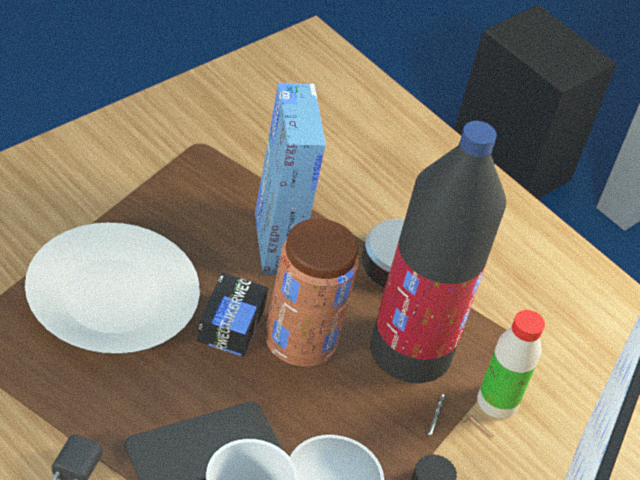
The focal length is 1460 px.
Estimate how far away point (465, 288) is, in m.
1.408
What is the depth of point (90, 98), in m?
3.045
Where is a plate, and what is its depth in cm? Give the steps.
Location: (112, 287)
Edge pixels: (25, 288), (198, 288)
Size in pixels = 198 - 25 = 173 px
True size ≈ 17.6 cm
Depth = focal length · true size / size in pixels = 1460 · 17.6 / 173 = 148.5 cm
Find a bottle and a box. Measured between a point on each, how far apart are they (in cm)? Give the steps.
Bottle: at (439, 259), depth ≈ 137.2 cm
Box: at (288, 169), depth ≈ 146.2 cm
Gap in the image plane ≈ 16.9 cm
Depth gap = 146.2 - 137.2 = 9.0 cm
Distance = √(gap in the image plane² + depth gap²) = √(16.9² + 9.0²) = 19.1 cm
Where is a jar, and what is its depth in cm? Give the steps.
Location: (311, 292)
Edge pixels: (275, 285), (348, 299)
Size in pixels = √((348 - 275)² + (299 - 285)²) = 74 px
True size ≈ 7.3 cm
Depth = focal length · true size / size in pixels = 1460 · 7.3 / 74 = 144.0 cm
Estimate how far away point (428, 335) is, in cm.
144.9
